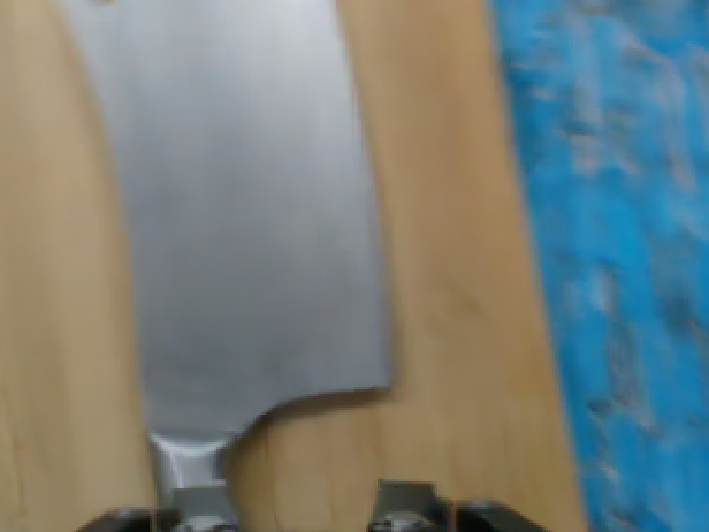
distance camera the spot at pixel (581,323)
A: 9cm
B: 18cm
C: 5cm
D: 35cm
D
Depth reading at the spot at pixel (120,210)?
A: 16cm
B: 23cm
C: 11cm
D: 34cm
D
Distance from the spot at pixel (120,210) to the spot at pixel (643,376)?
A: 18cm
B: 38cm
A
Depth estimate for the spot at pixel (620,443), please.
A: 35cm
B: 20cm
A
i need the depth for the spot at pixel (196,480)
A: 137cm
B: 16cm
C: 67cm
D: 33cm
D
